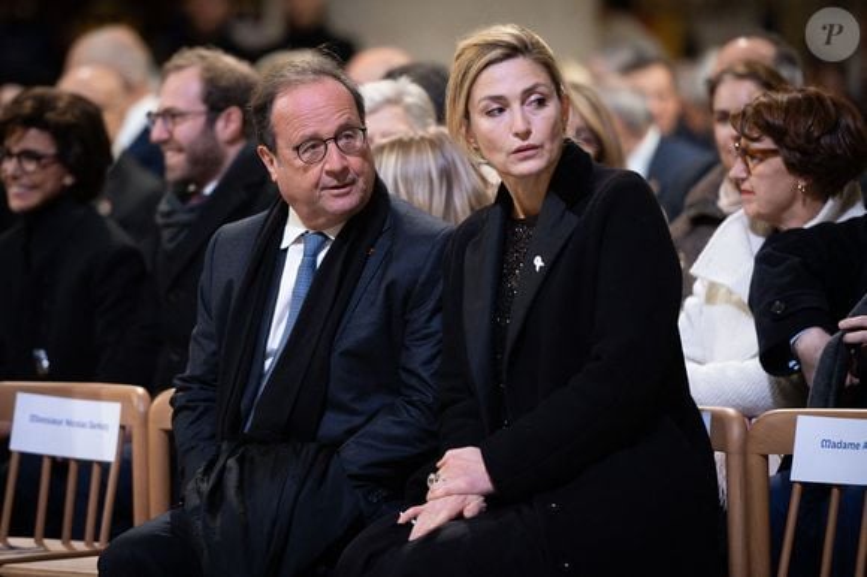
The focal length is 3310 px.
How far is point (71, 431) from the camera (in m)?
9.45
